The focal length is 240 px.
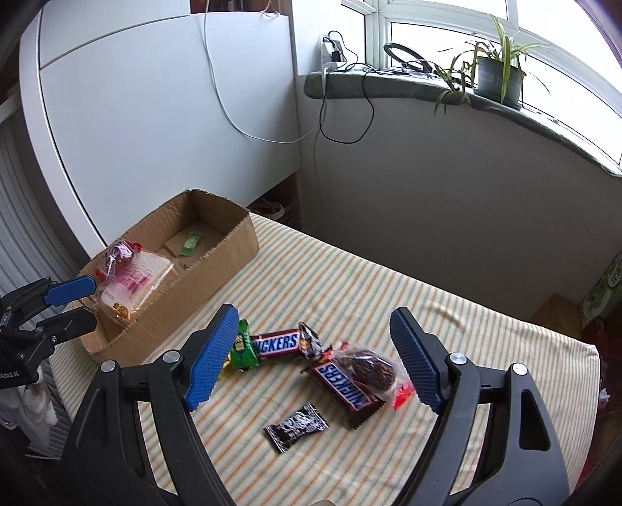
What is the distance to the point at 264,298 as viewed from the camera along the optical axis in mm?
267

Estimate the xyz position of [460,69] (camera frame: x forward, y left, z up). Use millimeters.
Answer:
(328, -314, 375)

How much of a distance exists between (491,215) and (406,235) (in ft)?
0.898

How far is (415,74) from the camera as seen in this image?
80.4 cm

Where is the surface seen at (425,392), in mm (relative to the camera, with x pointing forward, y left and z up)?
(65, -40, -51)

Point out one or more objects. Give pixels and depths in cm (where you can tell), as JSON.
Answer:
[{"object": "potted plant", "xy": [498, 74]}, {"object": "white cabinet", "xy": [156, 117], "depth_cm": 32.6}, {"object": "striped cloth", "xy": [486, 331], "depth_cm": 20.6}, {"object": "black packet", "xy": [297, 426], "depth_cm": 15.8}]

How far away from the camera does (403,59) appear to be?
869mm

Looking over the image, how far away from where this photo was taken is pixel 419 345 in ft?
0.259

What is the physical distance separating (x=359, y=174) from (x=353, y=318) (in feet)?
1.680

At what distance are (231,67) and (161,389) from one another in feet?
1.908

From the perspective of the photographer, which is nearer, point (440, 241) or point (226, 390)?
point (226, 390)

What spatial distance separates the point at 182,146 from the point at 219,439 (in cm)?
49.0

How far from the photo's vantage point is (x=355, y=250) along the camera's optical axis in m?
0.854

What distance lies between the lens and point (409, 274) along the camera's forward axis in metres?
0.767

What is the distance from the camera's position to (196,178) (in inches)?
18.42

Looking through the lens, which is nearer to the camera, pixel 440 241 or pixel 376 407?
pixel 376 407

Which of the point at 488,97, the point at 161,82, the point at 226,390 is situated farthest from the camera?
the point at 488,97

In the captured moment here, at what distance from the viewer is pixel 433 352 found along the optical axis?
7.3 centimetres
